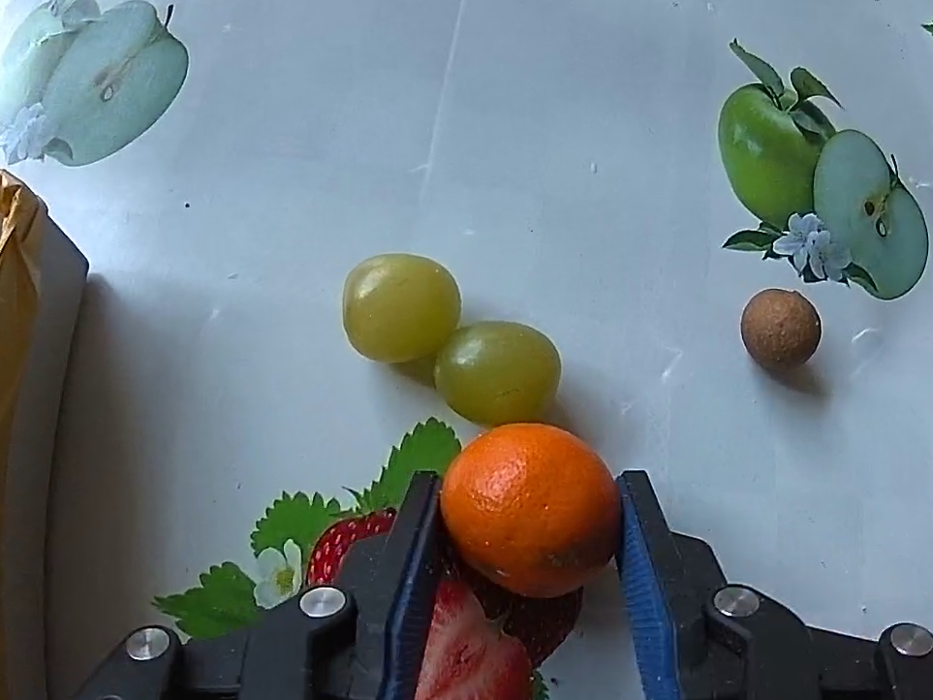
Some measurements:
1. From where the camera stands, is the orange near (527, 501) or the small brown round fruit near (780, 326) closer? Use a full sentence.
Of the orange near (527, 501) and the small brown round fruit near (780, 326), the shallower in depth is the orange.
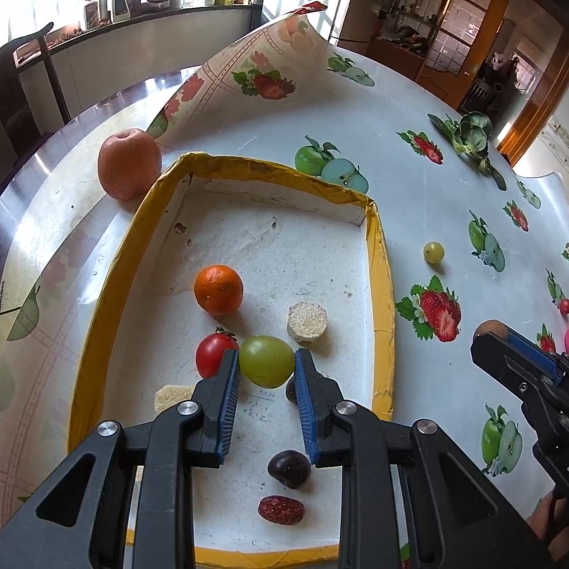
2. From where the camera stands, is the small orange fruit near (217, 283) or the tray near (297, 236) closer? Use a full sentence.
Of the small orange fruit near (217, 283) and the tray near (297, 236), the shallower in depth is the small orange fruit.
